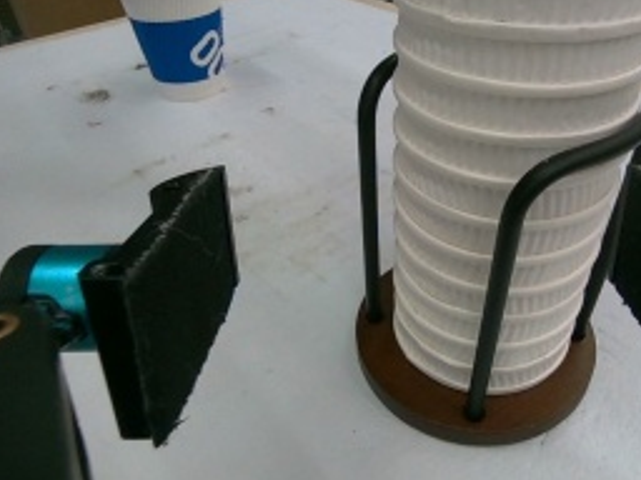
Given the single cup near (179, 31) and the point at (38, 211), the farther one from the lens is the single cup near (179, 31).
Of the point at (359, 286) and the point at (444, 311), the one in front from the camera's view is the point at (444, 311).
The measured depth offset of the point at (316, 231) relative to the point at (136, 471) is ten centimetres.
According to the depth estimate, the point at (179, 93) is forty-seven centimetres from the camera.
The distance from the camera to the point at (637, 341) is twenty-four centimetres.
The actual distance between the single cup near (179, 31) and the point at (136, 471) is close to thirty-three centimetres.
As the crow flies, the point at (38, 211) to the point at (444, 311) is twenty-eight centimetres.
